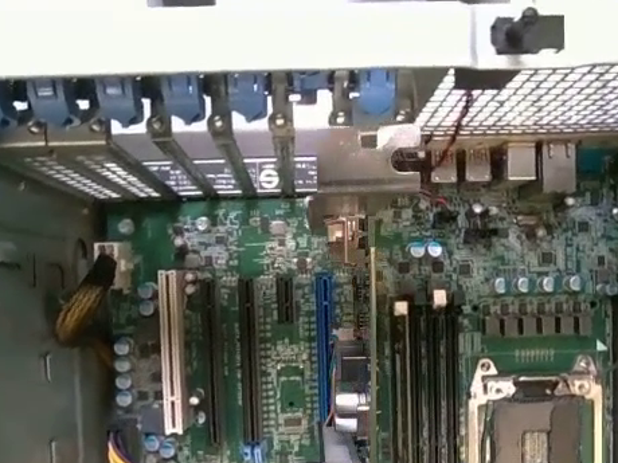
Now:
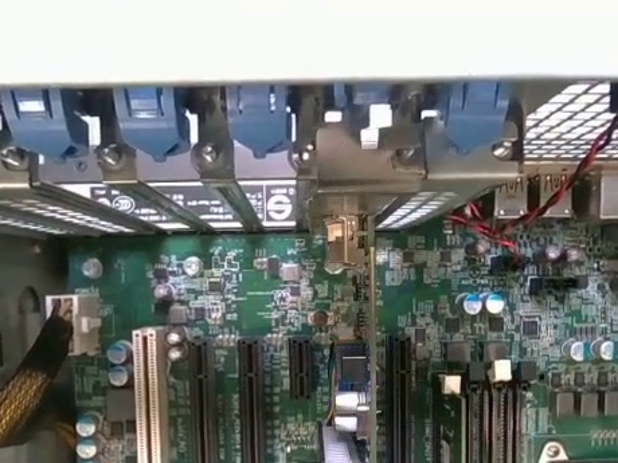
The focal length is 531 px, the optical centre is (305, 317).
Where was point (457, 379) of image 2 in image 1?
[405, 304]
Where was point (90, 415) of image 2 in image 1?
[124, 339]
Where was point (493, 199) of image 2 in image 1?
[431, 168]
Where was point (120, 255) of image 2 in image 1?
[147, 216]
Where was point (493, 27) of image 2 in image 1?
[364, 42]
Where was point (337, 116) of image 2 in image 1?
[297, 97]
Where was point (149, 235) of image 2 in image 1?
[170, 200]
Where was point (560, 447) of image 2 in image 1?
[491, 363]
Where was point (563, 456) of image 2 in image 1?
[493, 371]
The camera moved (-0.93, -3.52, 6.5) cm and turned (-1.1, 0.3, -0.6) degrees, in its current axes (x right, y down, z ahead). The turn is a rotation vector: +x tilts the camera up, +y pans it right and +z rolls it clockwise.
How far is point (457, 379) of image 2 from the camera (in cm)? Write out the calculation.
Same point in image 1: (405, 304)
Lens distortion: small
With the camera's turn undone = (405, 304) rotated by (1.1, -0.3, 0.6) degrees = (402, 295)
Parallax in y = 295 - 379 = -84 px
Pixels from centre = 295 - 317 = -22 px
Depth = (focal length · move down - pixels from centre · move ahead) / parallax = (531 · (-3.52) - (-22) · 6.5) / (-84) = (-1869.12 - (-143)) / (-84) = -1726.12 / (-84) = 20.5 cm
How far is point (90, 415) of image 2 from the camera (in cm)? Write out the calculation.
Same point in image 1: (124, 339)
Lens distortion: small
With the camera's turn undone = (124, 339) rotated by (1.1, -0.3, 0.6) degrees = (121, 327)
Parallax in y = 327 - 415 = -88 px
Pixels from centre = 327 - 317 = 10 px
Depth = (focal length · move down - pixels from centre · move ahead) / parallax = (531 · (-3.52) - 10 · 6.5) / (-88) = (-1869.12 - 65) / (-88) = -1934.12 / (-88) = 22.0 cm
